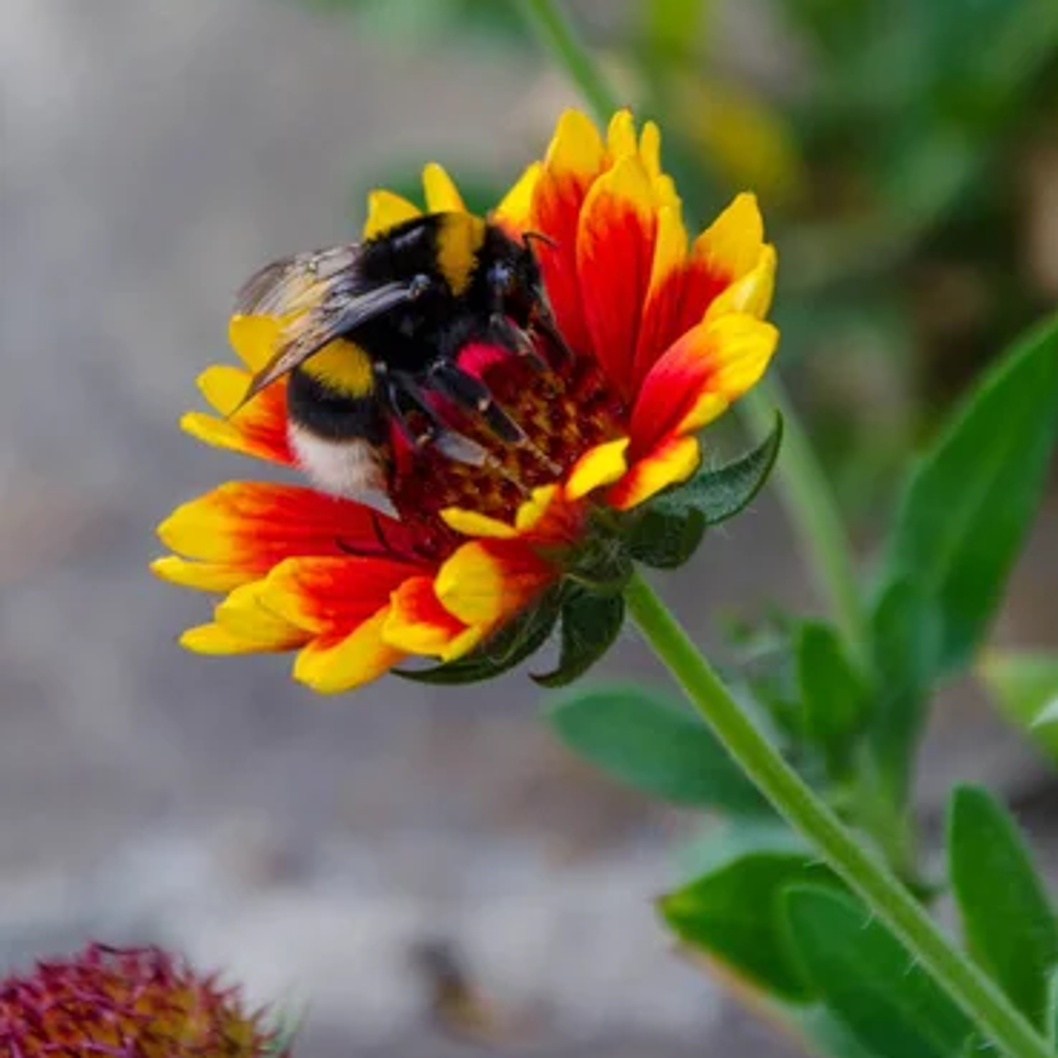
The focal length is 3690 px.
the green stem at (766, 397) distance from viewpoint ... 25 cm
the gaillardia flower at (523, 485) span ... 4 cm
measured depth of the green leaf at (982, 491) ... 27 cm
the bumblebee distance from lens ... 23 cm
